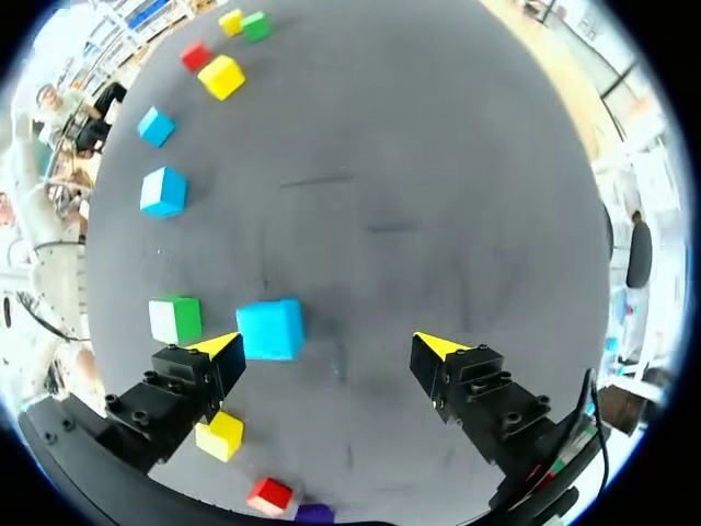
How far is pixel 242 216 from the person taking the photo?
0.15 m

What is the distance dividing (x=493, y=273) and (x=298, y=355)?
143mm

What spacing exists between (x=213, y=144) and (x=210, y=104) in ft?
0.19

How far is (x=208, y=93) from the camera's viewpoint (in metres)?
0.17

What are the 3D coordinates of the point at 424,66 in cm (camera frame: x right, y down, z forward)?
(8.1, -17.1, 14.6)

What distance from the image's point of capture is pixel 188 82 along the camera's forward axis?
7.14 inches

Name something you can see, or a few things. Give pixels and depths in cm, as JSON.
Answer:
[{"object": "nearby green cube", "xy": [175, 320], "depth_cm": 12.5}, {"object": "blue cube", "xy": [271, 330], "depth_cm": 11.6}]

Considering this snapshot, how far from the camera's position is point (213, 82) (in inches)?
5.67

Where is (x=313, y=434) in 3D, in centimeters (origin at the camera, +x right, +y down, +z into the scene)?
(-1.6, 13.6, 13.7)

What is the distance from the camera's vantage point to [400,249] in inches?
5.51

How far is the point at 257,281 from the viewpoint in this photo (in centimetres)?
15.0

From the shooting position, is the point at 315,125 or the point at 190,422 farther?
the point at 315,125

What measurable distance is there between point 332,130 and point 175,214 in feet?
0.48

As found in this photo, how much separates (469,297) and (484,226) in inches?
1.94

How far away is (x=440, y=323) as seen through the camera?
0.13 m

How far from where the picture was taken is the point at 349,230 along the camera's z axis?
0.14m
